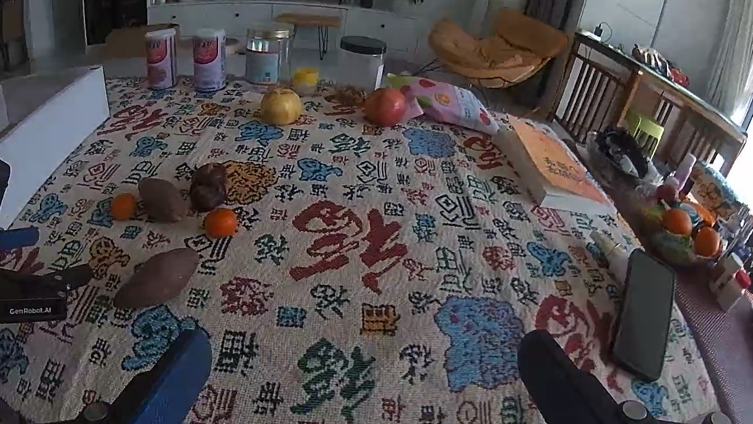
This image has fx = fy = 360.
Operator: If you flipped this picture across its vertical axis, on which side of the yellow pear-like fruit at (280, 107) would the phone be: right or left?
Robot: Left
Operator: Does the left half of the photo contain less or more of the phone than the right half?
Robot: Less
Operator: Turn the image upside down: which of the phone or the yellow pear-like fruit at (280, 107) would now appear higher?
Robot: The phone
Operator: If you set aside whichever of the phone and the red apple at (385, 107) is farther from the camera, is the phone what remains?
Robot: Yes
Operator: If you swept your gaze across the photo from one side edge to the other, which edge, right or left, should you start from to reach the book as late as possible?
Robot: Left
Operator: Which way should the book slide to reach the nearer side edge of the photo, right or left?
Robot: Right
